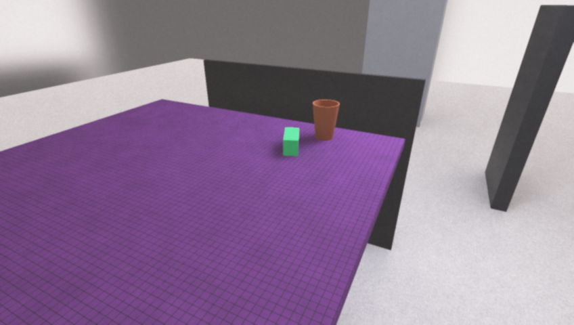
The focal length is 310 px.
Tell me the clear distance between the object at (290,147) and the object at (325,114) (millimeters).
55
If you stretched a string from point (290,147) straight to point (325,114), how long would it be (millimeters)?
147
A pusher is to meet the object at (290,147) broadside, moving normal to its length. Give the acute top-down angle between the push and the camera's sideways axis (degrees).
3
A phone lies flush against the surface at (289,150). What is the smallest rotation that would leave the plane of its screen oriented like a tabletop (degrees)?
90
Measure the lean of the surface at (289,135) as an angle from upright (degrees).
90
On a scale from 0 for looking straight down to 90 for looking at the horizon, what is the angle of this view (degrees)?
63
